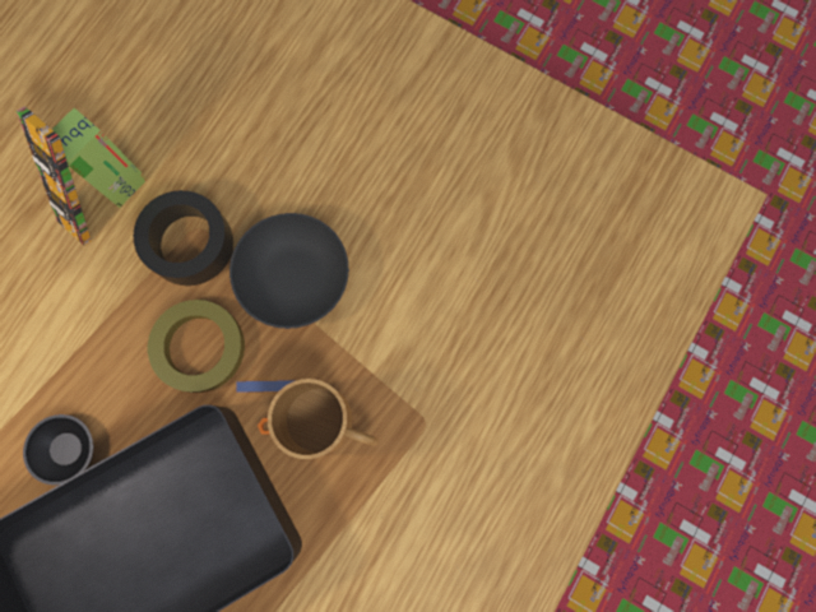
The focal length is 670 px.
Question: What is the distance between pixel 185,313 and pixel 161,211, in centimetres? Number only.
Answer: 13.2

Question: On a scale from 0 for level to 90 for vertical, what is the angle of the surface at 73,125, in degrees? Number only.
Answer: 0

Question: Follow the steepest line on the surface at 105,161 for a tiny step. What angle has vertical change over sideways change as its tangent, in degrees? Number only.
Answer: 90

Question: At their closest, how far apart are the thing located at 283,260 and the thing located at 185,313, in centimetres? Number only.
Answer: 2.2

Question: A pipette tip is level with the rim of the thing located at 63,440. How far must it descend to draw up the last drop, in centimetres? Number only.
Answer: 1.9

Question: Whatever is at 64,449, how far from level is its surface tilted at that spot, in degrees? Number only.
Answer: 0

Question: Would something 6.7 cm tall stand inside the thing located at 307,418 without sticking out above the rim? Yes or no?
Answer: yes

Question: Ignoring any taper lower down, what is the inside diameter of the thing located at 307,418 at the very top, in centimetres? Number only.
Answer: 7.9

